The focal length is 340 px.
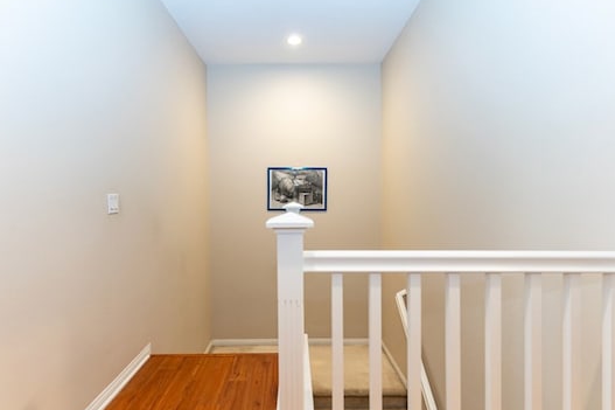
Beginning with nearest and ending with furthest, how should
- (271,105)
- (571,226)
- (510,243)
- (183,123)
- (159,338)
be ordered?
1. (571,226)
2. (510,243)
3. (159,338)
4. (183,123)
5. (271,105)

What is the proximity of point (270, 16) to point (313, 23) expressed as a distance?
374 mm

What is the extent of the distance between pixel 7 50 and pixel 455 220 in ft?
7.24

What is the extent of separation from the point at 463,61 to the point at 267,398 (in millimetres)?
2053

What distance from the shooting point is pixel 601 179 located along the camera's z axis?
1097 mm

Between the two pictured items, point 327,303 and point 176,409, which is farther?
point 327,303

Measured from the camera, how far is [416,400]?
115 cm

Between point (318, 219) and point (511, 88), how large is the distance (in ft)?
8.26

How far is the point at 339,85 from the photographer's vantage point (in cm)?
377

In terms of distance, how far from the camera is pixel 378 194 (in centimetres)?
383

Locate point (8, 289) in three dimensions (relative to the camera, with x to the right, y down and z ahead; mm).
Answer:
(-1013, 284, 1106)

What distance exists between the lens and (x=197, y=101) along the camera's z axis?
3367mm

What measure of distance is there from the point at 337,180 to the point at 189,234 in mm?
1671

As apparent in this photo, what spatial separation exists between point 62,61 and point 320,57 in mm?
2657

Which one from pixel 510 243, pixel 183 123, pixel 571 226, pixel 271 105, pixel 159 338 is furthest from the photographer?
pixel 271 105

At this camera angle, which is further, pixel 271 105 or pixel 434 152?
pixel 271 105

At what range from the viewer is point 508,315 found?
5.04 ft

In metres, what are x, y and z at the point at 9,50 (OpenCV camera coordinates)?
(-1.02, -0.53, 1.11)

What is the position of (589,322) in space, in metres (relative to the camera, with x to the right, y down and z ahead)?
(0.91, 0.38, 1.16)

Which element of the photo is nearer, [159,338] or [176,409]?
[176,409]

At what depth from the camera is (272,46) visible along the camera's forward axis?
3266mm

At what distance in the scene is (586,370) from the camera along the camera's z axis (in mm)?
1185

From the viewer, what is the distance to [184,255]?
2956 millimetres
